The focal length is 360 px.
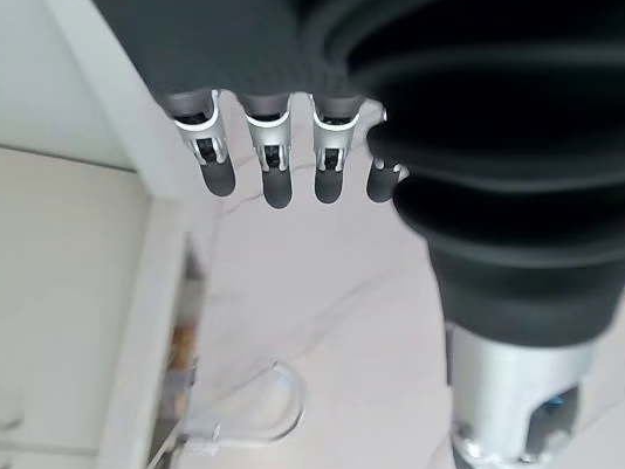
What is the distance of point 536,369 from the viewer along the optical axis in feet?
0.185

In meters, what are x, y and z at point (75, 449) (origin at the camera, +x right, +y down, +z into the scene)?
(-0.307, 0.279, 0.461)

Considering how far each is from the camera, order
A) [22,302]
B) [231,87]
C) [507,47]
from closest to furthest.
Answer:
[507,47] → [231,87] → [22,302]

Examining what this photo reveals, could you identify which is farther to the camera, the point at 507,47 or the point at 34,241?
the point at 34,241

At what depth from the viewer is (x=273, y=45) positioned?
68 millimetres

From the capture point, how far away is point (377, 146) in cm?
6.4

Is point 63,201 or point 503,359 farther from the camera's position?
point 63,201

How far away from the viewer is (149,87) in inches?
3.60

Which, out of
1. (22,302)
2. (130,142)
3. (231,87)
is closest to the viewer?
(231,87)

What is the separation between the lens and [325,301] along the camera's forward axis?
1.068 m

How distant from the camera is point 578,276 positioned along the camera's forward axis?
5.0 cm

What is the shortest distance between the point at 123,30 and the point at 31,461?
59.4cm

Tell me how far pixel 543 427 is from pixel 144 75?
0.359ft

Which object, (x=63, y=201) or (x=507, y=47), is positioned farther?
(x=63, y=201)

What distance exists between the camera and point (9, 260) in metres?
0.509

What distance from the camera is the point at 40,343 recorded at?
19.19 inches

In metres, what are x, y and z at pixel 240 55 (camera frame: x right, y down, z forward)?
(-0.013, -0.034, 0.074)

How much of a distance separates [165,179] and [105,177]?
0.123 meters

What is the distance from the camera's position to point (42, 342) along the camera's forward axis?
1.602ft

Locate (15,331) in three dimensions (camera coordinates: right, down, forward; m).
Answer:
(-0.389, 0.129, 0.487)

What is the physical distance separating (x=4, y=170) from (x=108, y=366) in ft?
1.025

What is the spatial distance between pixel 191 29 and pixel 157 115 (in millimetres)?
384

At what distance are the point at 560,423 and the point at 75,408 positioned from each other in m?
0.577
